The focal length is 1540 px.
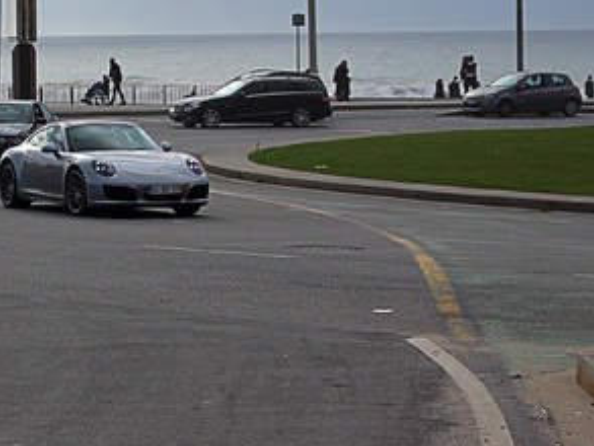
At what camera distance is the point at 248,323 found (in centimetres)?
1180

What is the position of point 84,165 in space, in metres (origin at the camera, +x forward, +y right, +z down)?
(21.04, -2.92, -0.79)

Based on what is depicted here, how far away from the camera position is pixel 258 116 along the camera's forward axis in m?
50.0

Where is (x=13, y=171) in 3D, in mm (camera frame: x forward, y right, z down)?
(22400, -4154, -756)

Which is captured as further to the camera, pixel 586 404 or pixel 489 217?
pixel 489 217

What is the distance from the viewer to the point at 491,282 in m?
14.2

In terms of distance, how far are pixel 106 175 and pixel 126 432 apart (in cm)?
1292

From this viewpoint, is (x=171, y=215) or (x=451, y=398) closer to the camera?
(x=451, y=398)

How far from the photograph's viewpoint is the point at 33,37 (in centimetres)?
4755

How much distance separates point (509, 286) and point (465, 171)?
48.0ft

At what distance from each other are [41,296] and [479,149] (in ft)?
72.4

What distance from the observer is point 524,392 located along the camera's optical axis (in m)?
9.40

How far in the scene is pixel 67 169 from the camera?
21.3 metres

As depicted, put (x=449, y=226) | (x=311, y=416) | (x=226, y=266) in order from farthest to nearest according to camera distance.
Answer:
(x=449, y=226) → (x=226, y=266) → (x=311, y=416)

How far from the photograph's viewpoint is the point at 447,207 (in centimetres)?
2332

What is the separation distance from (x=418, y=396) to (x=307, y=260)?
22.1 ft

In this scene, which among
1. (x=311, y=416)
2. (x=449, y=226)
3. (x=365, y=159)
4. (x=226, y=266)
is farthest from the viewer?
(x=365, y=159)

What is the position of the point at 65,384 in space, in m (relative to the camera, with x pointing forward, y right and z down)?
(9.38, -1.41, 0.99)

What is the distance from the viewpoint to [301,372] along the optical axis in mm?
9891

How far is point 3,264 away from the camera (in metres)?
15.5

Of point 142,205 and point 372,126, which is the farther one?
point 372,126

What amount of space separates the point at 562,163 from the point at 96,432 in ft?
74.5

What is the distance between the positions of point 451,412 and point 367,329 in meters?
2.88
